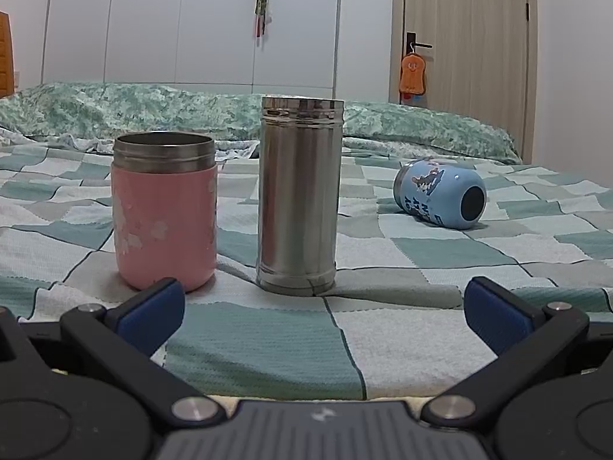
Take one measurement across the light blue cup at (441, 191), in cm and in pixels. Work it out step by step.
Actual size: about 13.2 cm
Endpoints: (395, 177), (486, 206)
Size in the image = sqrt((486 - 395)^2 + (206 - 177)^2) = 96 px
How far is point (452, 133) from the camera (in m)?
1.209
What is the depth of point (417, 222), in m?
0.558
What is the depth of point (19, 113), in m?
1.104
